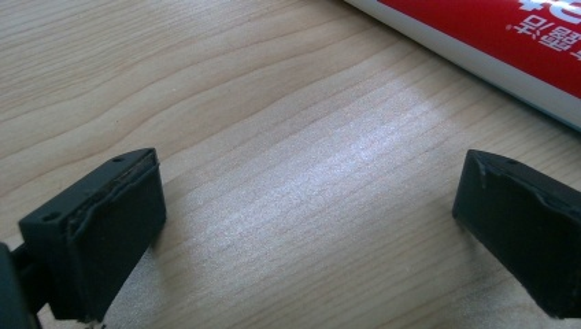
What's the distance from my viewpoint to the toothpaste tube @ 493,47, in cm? ~10.3 cm
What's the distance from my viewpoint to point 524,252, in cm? ~6.4 cm
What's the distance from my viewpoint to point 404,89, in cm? ~11.8 cm
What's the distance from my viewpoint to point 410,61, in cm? ~12.4 cm
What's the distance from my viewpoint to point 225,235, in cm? ~9.5 cm
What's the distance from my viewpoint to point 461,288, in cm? ~9.1 cm
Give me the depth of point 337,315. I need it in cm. ~8.7 cm
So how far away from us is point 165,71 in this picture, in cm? ~11.8 cm
